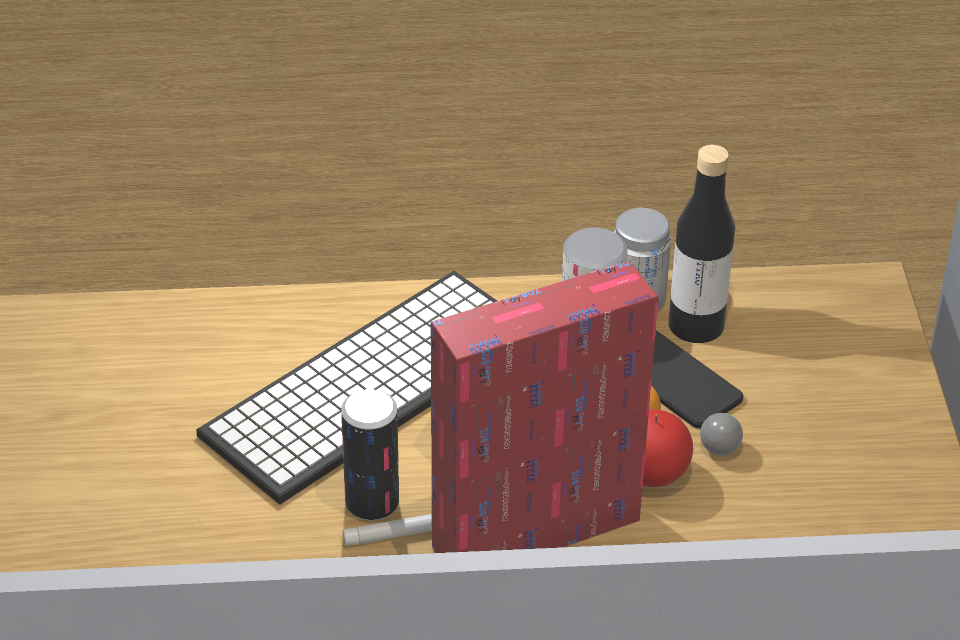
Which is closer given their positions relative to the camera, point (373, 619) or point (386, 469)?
point (373, 619)

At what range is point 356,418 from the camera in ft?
7.039

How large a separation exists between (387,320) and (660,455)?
0.365 m

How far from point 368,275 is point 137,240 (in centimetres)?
38.2

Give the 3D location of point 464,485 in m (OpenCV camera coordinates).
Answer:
(-0.014, 0.151, 2.083)

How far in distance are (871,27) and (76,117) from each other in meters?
1.425

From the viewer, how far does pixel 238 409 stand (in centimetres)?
232.3

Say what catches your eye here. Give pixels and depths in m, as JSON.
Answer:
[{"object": "box", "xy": [542, 414], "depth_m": 2.069}, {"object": "keyboard", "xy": [310, 397], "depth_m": 2.334}]

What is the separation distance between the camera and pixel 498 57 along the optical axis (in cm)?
404.2

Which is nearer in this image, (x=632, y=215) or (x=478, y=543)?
(x=478, y=543)

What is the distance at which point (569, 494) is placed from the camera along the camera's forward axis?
2.159 metres

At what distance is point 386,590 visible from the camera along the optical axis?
1.765 m

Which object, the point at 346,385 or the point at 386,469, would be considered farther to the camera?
the point at 346,385

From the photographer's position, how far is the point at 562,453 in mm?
2116

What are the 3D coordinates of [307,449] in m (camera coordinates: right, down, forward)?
(-0.172, 0.129, 2.280)

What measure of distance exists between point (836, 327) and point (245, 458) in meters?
0.652

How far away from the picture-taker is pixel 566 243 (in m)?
2.358

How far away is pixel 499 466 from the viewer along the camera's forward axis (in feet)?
6.851
